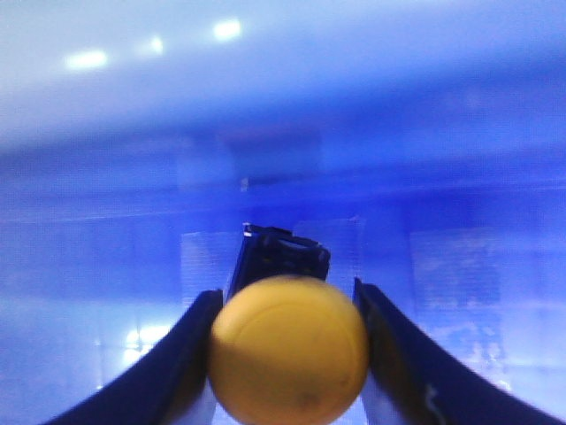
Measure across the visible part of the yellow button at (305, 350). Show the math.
Physical size ≈ 3.4 cm
Endpoints: (210, 350), (367, 350)
Size in pixels = 367 - 210 = 157 px
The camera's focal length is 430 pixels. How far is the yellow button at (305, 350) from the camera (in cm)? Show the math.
Depth = focal length * physical size / size in pixels = 430 * 3.4 / 157 = 9.3 cm
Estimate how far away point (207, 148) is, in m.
0.199
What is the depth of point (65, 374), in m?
0.227
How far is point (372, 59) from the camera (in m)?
0.171
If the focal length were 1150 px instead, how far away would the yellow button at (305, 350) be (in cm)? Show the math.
Depth = focal length * physical size / size in pixels = 1150 * 3.4 / 157 = 24.9 cm
